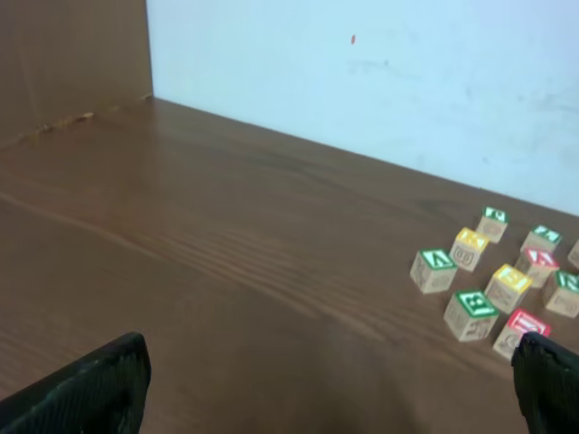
Quick one: depth of point x=253, y=377 (cm)? Reply in plain English.

Estimated at 28.3 cm.

What's the distance to point x=492, y=310 from the camera position (cm)? Reply in plain English.

I'd estimate 31.5 cm.

How far away from the viewer does point x=438, y=45 sit (cm)? Reply in plain English.

The camera is 51.0 cm from point x=438, y=45.

Give the depth of point x=521, y=240 relative to the camera. Answer in cm. Reply in plain English.

Its depth is about 46.4 cm.

What's the z-distance of point x=361, y=98 from the camera (cm)? Reply in plain English.

58.6 cm from the camera.

Report the depth value at point x=448, y=327. Answer in cm. Reply in plain English.

The depth is 33.6 cm.

How far back from the lens is point x=182, y=189 (cm)? Reply in plain English.

It's roughly 48.4 cm from the lens.

